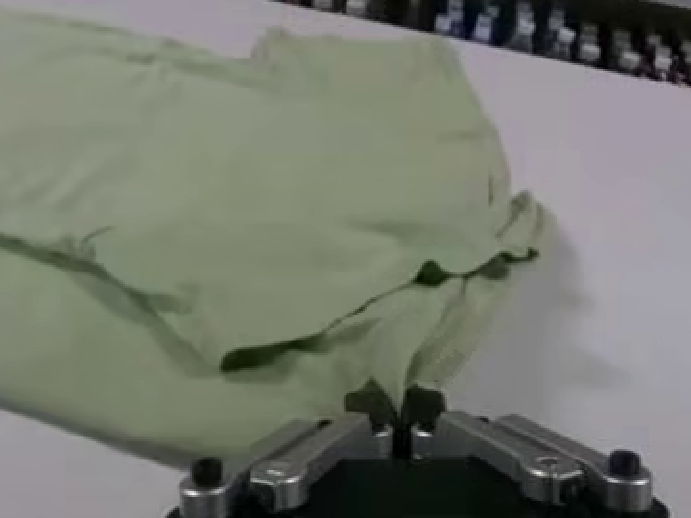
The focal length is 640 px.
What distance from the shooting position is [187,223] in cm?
34.3

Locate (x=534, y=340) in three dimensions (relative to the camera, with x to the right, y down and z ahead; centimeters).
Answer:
(9.2, 4.0, 30.4)

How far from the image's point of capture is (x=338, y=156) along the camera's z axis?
1.330 feet

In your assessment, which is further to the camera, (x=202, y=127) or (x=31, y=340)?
(x=202, y=127)

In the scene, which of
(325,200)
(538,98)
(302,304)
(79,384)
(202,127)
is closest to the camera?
(79,384)

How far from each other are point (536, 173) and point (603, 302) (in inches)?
4.79

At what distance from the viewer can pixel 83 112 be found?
1.376 feet

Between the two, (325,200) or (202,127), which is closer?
(325,200)

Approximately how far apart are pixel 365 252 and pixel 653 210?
0.669 ft

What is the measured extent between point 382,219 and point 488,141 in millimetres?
130

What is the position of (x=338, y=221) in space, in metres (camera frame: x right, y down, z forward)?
(-0.003, -0.021, 0.352)

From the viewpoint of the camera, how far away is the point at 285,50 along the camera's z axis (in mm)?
516

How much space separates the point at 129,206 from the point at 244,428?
155 mm

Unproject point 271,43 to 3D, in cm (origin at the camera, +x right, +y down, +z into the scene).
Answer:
(-5.9, -17.5, 52.2)

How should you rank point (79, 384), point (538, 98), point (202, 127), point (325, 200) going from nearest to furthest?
point (79, 384), point (325, 200), point (202, 127), point (538, 98)

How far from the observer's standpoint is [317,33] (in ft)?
1.820

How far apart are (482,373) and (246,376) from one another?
10.5 centimetres

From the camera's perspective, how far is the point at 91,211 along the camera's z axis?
1.124ft

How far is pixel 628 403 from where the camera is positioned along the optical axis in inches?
10.97

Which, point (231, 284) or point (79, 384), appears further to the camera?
point (231, 284)

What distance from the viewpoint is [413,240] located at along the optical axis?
1.124 ft

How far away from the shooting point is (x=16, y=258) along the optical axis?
31.3 centimetres

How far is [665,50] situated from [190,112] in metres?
1.182
